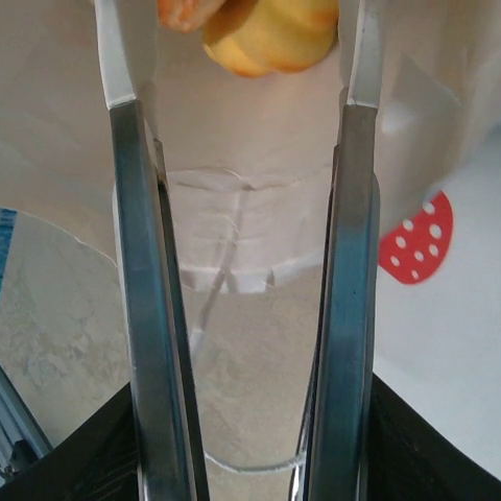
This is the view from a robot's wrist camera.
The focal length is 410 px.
What is the real-world size of the red strawberry at its longest (cm)?
Answer: Around 4.0cm
Hey, how wide's the red strawberry (cm)?
Answer: Around 2.6cm
Determine the distance from the red strawberry at pixel (418, 238) to the golden bun at pixel (269, 29). [cm]
Answer: Around 11.9cm
